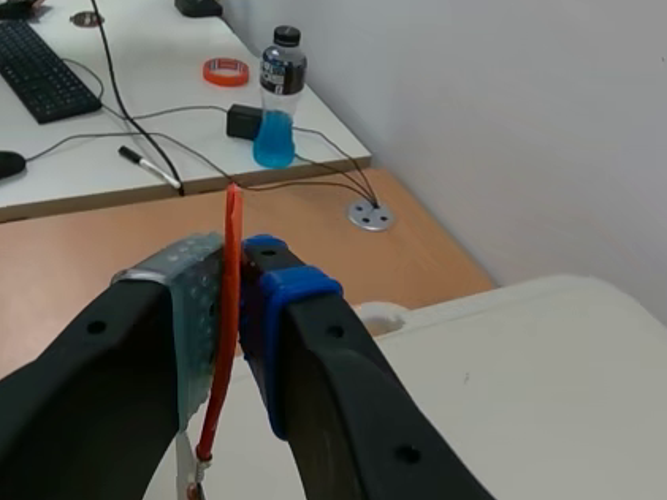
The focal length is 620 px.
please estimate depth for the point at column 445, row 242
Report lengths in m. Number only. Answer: 0.945
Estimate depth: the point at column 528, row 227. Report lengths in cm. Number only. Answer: 82.8
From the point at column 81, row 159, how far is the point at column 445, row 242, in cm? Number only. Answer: 57.8
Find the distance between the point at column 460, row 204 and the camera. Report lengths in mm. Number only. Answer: 939
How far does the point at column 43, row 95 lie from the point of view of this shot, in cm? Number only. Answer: 104.0
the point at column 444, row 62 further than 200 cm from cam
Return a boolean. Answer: false
